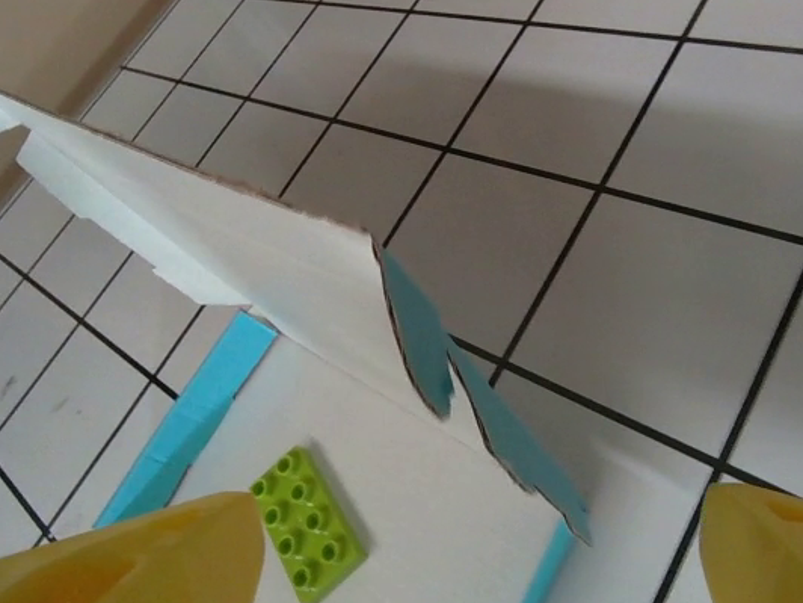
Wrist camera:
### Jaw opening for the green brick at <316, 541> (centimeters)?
About 3 centimetres.

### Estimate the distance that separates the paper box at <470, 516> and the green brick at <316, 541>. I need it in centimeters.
I'd say 7 centimetres.

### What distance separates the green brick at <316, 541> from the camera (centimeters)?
The depth is 26 centimetres.

